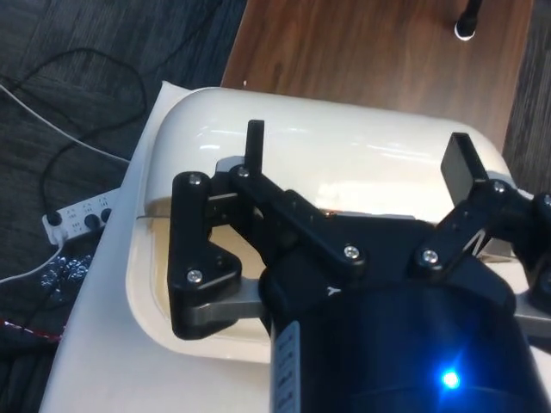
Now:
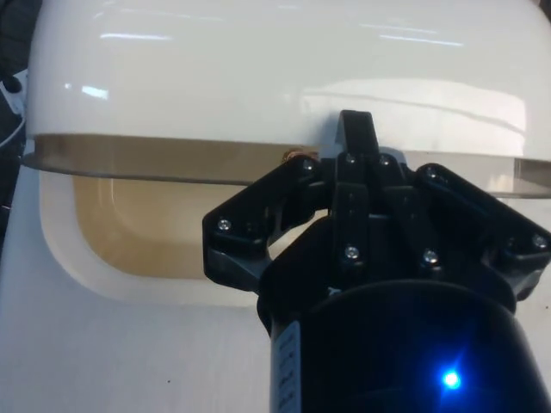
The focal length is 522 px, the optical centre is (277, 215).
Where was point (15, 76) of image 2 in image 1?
[58, 211]
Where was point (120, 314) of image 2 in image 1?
[159, 390]
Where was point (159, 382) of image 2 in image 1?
out of view
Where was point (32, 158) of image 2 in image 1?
[147, 220]
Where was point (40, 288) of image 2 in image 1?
[94, 362]
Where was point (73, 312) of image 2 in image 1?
[118, 386]
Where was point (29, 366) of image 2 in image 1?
out of view
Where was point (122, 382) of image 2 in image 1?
out of view
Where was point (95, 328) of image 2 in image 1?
[136, 402]
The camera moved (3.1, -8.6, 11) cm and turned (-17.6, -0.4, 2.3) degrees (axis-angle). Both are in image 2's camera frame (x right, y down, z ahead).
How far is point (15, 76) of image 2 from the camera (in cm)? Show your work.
Match in image 1: (58, 211)
Lens distortion: small
Without the rotation = (58, 211) rotated by (17.6, 0.4, -2.3) degrees = (48, 55)
Disparity in x = 48 - 15 = 33 px
Pixels from centre = 48 - 277 = -229 px
Depth = (focal length · move right - pixels from centre · move ahead) / disparity = (522 · 3.1 - (-229) · 11) / 33 = (1618.2 - (-2519)) / 33 = 4137.2 / 33 = 125.4 cm
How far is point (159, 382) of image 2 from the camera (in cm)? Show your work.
Match in image 1: out of view, so can't triangulate
Depth by eye ≈ 53.8 cm
